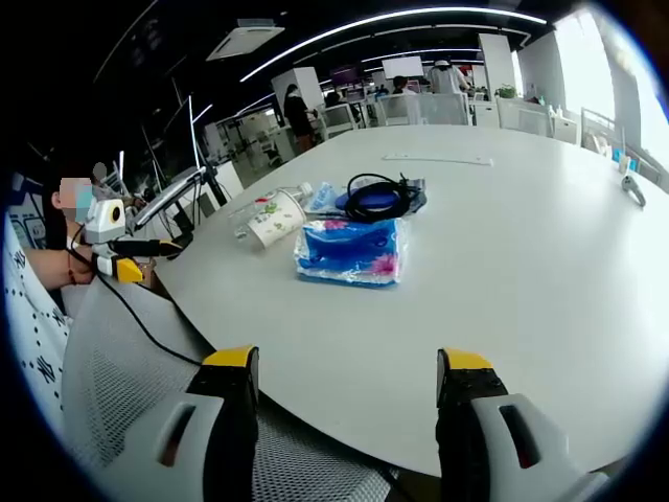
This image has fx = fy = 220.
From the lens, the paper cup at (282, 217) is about 13.3 inches away.
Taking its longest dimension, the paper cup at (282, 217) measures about 3.4 inches.
